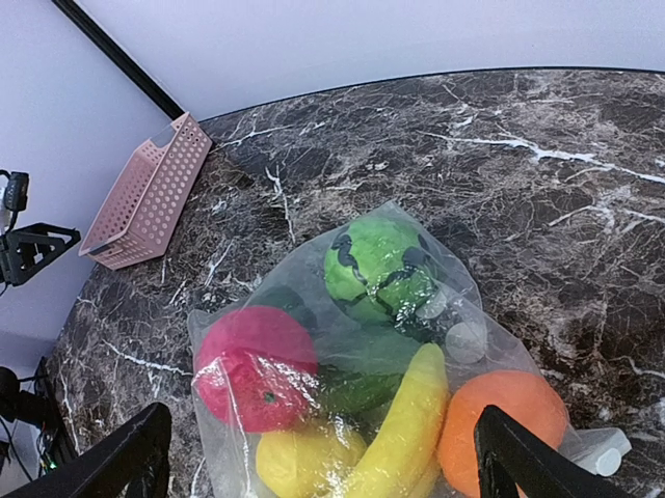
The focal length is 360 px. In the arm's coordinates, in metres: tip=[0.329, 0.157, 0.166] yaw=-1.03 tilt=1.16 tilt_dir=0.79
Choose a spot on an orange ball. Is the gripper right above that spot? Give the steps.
Orange ball: pixel (526, 400)
Going straight down, the gripper lands at: (413, 447)
Offset right in the image ≈ 0.059 m
Offset up in the image ≈ 0.012 m
Image right, in the arm's axes = (cos(yaw), sin(yaw)) = (cos(-1.03), sin(-1.03)) = (0.515, -0.857)
Image up, in the arm's axes = (-sin(yaw), cos(yaw)) = (0.857, 0.515)
Move = offset right × image right + offset up × image up = 0.059 × (0.515, -0.857) + 0.012 × (0.857, 0.515) = (0.041, -0.044) m
Target = tip + move = (0.329, 0.157) + (0.041, -0.044) = (0.370, 0.113) m
Length of the move = √(0.041² + (-0.044)²) = 0.060 m
Lined up (within 0.02 m)? 0.060 ≥ 0.02, so no
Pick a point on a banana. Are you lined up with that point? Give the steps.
Banana: pixel (400, 425)
Going straight down, the gripper lands at: (413, 447)
Offset right in the image ≈ -0.006 m
Offset up in the image ≈ 0.013 m
Image right, in the arm's axes = (cos(yaw), sin(yaw)) = (cos(-1.03), sin(-1.03)) = (0.515, -0.857)
Image up, in the arm's axes = (-sin(yaw), cos(yaw)) = (0.857, 0.515)
Move = offset right × image right + offset up × image up = -0.006 × (0.515, -0.857) + 0.013 × (0.857, 0.515) = (0.008, 0.012) m
Target = tip + move = (0.329, 0.157) + (0.008, 0.012) = (0.337, 0.169) m
Length of the move = √(0.008² + 0.012²) = 0.014 m
Lined up (within 0.02 m)? 0.014 < 0.02, so yes
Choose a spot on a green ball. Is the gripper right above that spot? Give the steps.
Green ball: pixel (375, 265)
Going straight down, the gripper lands at: (413, 447)
Offset right in the image ≈ -0.009 m
Offset up in the image ≈ 0.109 m
Image right, in the arm's axes = (cos(yaw), sin(yaw)) = (cos(-1.03), sin(-1.03)) = (0.515, -0.857)
Image up, in the arm's axes = (-sin(yaw), cos(yaw)) = (0.857, 0.515)
Move = offset right × image right + offset up × image up = -0.009 × (0.515, -0.857) + 0.109 × (0.857, 0.515) = (0.089, 0.064) m
Target = tip + move = (0.329, 0.157) + (0.089, 0.064) = (0.418, 0.221) m
Length of the move = √(0.089² + 0.064²) = 0.110 m
Lined up (within 0.02 m)? 0.110 ≥ 0.02, so no
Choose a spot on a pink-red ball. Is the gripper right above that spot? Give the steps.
Pink-red ball: pixel (255, 368)
Going straight down, the gripper lands at: (413, 447)
Offset right in the image ≈ -0.064 m
Offset up in the image ≈ 0.041 m
Image right, in the arm's axes = (cos(yaw), sin(yaw)) = (cos(-1.03), sin(-1.03)) = (0.515, -0.857)
Image up, in the arm's axes = (-sin(yaw), cos(yaw)) = (0.857, 0.515)
Move = offset right × image right + offset up × image up = -0.064 × (0.515, -0.857) + 0.041 × (0.857, 0.515) = (0.002, 0.076) m
Target = tip + move = (0.329, 0.157) + (0.002, 0.076) = (0.331, 0.233) m
Length of the move = √(0.002² + 0.076²) = 0.076 m
Lined up (within 0.02 m)? 0.076 ≥ 0.02, so no
